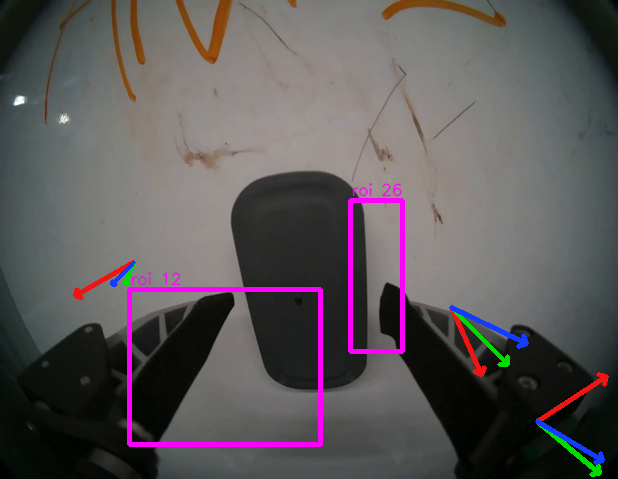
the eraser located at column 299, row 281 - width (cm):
5.9
